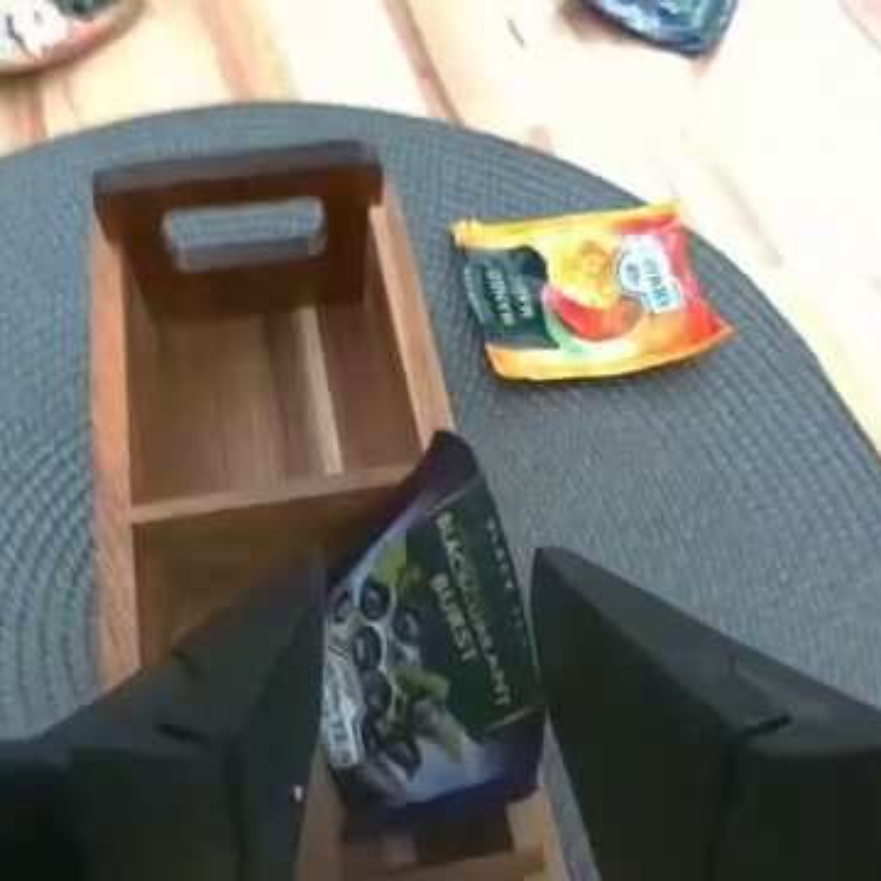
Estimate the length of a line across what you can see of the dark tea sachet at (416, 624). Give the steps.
Actual span ≈ 6.0 cm
Endpoints: (397, 500), (446, 819)
Span in the image = √((446 - 397)² + (819 - 500)²) = 323 px
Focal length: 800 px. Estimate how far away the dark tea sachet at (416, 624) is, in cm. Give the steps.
Depth = focal length × actual span / span in the image = 800 × 6.0 / 323 = 14.9 cm
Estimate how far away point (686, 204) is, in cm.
27.4
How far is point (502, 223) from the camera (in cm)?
26.2
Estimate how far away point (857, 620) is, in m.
0.20
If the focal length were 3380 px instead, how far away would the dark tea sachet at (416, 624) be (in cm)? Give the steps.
Depth = focal length × actual span / span in the image = 3380 × 6.0 / 323 = 62.8 cm
